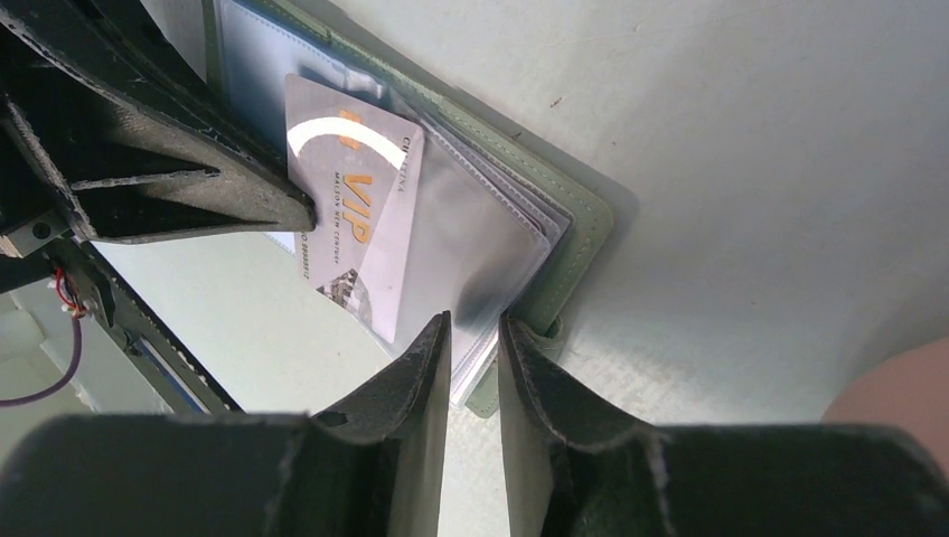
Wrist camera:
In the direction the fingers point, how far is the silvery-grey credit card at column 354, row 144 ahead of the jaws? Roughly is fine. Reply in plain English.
44mm more.
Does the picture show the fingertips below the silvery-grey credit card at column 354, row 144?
Yes.
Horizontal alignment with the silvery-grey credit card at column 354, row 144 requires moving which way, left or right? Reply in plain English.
Pretty sure it's left.
